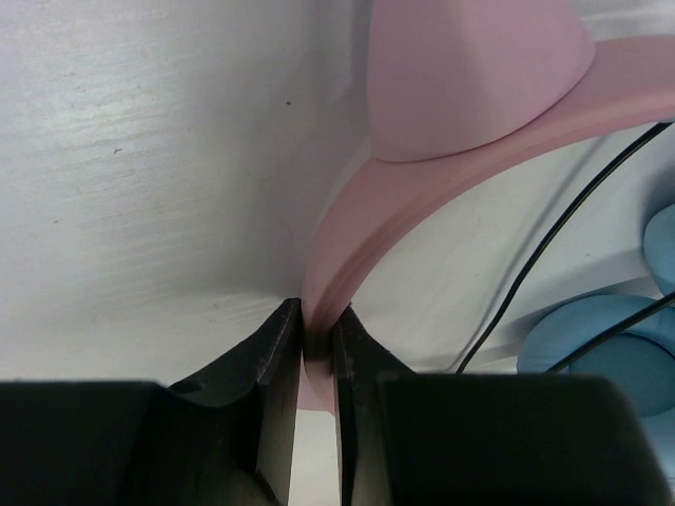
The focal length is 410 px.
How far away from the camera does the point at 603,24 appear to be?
10.7 cm

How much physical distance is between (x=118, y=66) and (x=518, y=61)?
86mm

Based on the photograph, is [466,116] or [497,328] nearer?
[466,116]

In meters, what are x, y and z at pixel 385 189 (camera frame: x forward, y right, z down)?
(0.102, 0.013, -0.017)

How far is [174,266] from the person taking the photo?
132 millimetres

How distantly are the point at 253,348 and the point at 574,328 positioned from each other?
0.156m

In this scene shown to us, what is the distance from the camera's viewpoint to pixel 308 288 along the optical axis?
12.3 centimetres

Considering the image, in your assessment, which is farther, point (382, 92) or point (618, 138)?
point (618, 138)

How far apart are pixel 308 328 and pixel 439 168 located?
0.057m

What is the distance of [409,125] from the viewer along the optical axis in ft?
0.316

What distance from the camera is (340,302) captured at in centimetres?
11.2

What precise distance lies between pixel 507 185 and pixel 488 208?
0.010m

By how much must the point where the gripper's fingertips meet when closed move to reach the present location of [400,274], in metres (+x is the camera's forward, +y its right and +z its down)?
(0.009, 0.031, -0.011)

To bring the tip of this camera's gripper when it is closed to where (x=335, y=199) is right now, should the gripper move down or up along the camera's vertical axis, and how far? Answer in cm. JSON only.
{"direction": "up", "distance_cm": 3.5}

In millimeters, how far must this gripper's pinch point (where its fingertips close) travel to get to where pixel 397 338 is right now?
55

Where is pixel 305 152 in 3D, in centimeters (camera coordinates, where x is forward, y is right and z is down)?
(11.5, -0.8, -3.0)

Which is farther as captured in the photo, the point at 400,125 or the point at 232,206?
the point at 232,206

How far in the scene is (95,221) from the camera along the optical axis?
4.54 inches

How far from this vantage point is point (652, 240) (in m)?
0.167

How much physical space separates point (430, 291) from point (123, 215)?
115 millimetres

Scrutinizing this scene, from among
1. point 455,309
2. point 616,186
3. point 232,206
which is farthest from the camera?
point 455,309

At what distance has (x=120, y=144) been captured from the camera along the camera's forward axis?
10.2cm

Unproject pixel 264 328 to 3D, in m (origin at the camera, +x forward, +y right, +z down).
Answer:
(0.113, -0.019, 0.019)

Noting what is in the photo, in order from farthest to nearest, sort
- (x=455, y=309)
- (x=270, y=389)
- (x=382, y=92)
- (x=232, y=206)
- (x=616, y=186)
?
(x=455, y=309) → (x=616, y=186) → (x=232, y=206) → (x=382, y=92) → (x=270, y=389)

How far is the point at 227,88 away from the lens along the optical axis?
99 millimetres

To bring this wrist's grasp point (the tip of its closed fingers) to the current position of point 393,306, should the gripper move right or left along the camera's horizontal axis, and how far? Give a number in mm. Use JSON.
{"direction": "right", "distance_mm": 30}

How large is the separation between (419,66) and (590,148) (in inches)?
3.11
